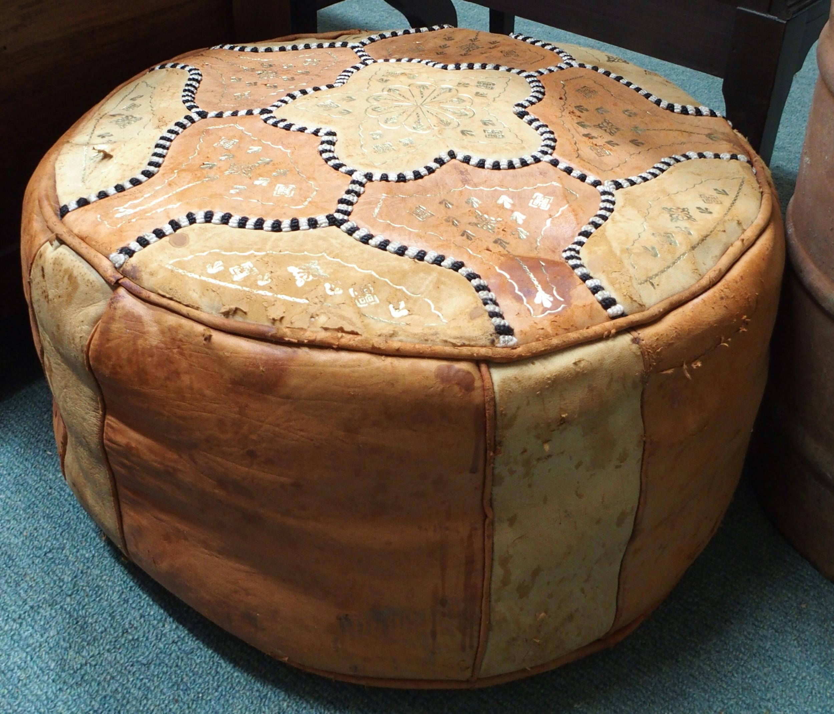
Query: camera to the cream leather panel seen at x=311, y=284 distance pls
Answer in millimetres.
Result: Around 848 mm
Query: how long is the thing, the pouf top panel seen at x=409, y=192
Answer in millimetres.
Result: Around 504 mm
Query: How far is the pouf top panel seen at x=409, y=192 to the cream leather panel seen at x=311, y=284? Answer in millimetres.
Result: Around 121 mm
